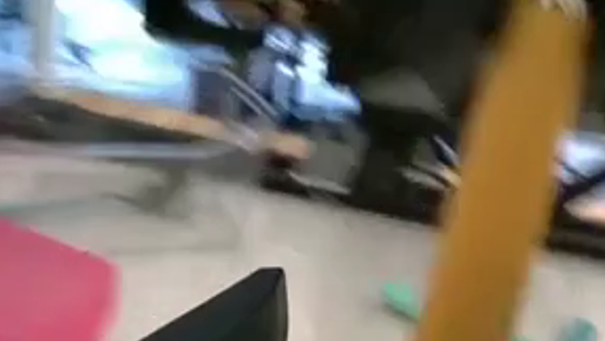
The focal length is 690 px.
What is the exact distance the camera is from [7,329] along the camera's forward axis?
39.0 centimetres

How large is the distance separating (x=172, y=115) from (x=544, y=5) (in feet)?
2.26

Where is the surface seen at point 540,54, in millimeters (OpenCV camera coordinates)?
(35, -17, 96)

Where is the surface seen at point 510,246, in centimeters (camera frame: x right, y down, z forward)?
(3.2, 1.2, 10.2)

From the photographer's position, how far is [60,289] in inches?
14.69

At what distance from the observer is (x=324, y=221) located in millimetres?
614

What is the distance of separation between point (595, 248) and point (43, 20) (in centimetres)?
328.8

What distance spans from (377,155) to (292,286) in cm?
22.8

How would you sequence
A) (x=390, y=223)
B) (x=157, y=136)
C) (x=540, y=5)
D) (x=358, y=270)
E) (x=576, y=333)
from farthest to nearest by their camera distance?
(x=157, y=136)
(x=390, y=223)
(x=358, y=270)
(x=576, y=333)
(x=540, y=5)

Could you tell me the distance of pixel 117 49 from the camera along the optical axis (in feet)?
12.23

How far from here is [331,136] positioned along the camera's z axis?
77.3 cm

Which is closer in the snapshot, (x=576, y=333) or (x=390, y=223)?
(x=576, y=333)

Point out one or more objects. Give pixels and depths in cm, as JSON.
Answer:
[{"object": "held orange-handled spoon", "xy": [489, 246], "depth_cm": 10.2}]

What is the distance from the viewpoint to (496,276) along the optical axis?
0.10 metres

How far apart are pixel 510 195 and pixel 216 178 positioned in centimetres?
48.1

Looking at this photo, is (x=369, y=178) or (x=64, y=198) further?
(x=369, y=178)

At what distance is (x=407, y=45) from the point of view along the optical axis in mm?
154

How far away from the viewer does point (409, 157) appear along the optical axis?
67.7 centimetres
